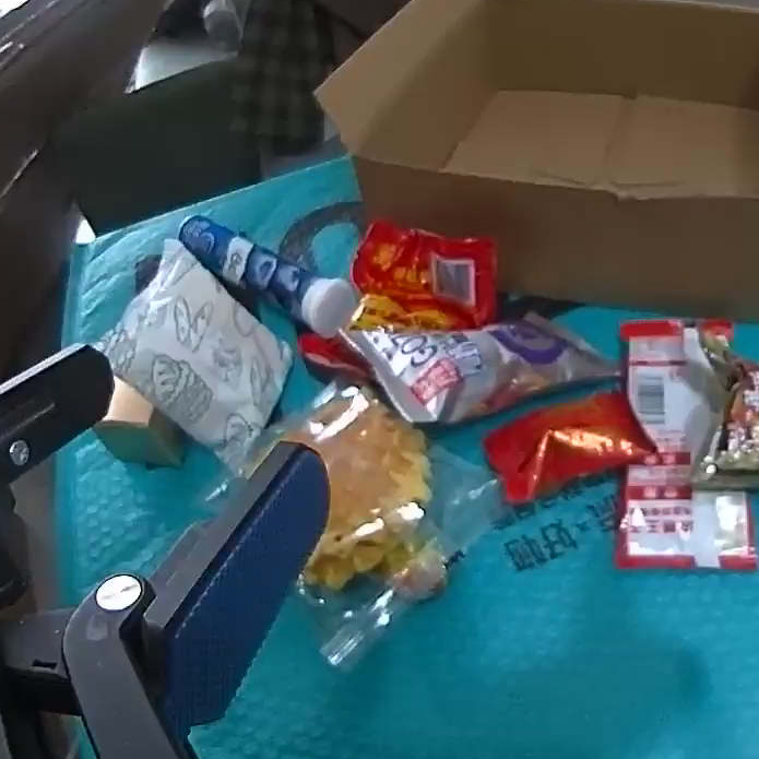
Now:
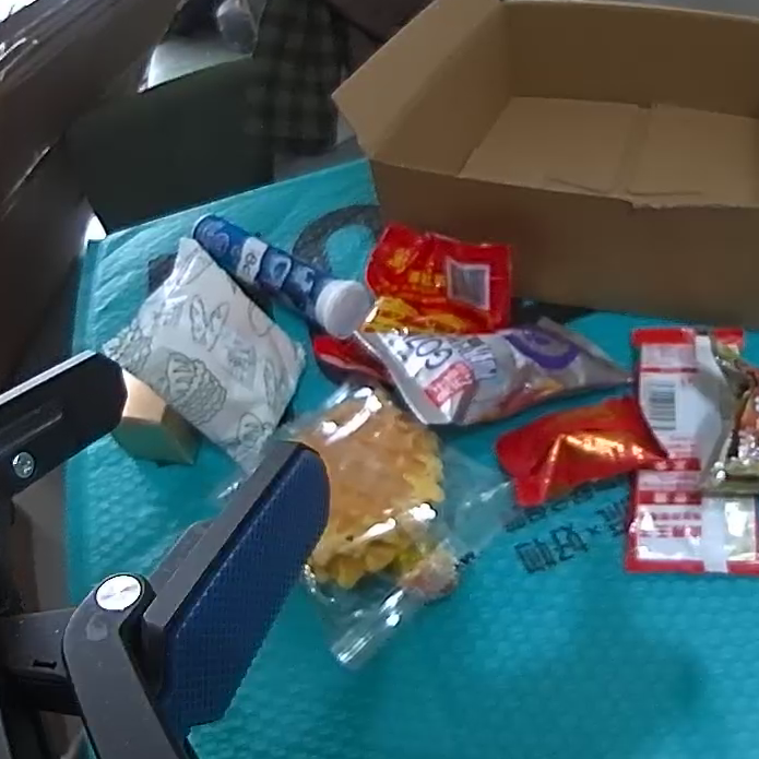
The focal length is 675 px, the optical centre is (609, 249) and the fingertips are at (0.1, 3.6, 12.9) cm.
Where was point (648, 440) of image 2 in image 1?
[637, 434]
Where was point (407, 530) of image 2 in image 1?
[395, 529]
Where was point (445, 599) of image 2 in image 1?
[434, 598]
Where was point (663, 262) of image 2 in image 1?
[648, 254]
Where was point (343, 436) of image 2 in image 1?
[330, 435]
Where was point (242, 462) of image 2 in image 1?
[230, 463]
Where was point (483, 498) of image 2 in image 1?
[471, 496]
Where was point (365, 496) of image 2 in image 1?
[352, 495]
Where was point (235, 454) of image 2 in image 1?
[222, 456]
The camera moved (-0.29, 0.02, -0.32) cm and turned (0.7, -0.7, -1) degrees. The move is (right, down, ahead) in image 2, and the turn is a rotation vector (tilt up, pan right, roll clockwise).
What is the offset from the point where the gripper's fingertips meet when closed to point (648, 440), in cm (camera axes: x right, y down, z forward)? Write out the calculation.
In image 1: (637, 434)
Lens distortion: small
Without the rotation = (637, 434) rotated by (-0.7, 0.7, 1) degrees = (642, 444)
Shift in x = 642 − 648 = -6 px, too small to triangulate
Depth ≈ 28.1 cm
Right of the camera ≈ 1.7 cm
Down from the camera ≈ 8.2 cm
From the fingertips = (right, down, depth) − fingertips = (1.7, 8.2, 28.1) − (0.1, 3.6, 12.9) = (1.6, 4.6, 15.2) cm
Between the fingers? no
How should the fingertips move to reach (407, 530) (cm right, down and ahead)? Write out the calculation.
In image 1: (395, 529)
Lens distortion: too large to triangulate
Depth ≈ 24.0 cm
Right of the camera ≈ -7.9 cm
Down from the camera ≈ 11.0 cm
From the fingertips = (right, down, depth) − fingertips = (-7.9, 11.0, 24.0) − (0.1, 3.6, 12.9) = (-8.0, 7.4, 11.1) cm
Between the fingers? no
